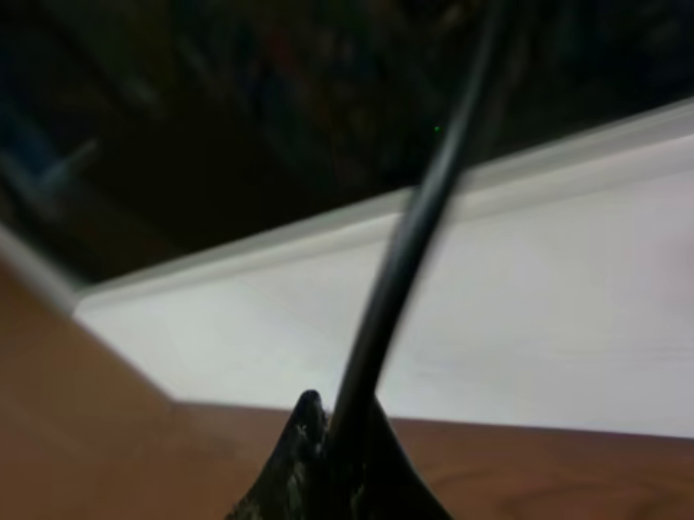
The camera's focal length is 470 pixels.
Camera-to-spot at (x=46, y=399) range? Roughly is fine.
About 1.01 metres.
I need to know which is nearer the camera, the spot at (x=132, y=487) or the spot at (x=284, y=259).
The spot at (x=284, y=259).
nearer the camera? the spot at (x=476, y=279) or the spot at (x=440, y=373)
The spot at (x=476, y=279).
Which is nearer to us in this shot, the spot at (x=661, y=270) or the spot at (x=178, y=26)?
The spot at (x=661, y=270).
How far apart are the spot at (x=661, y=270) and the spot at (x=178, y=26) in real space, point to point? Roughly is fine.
About 1.25 metres.
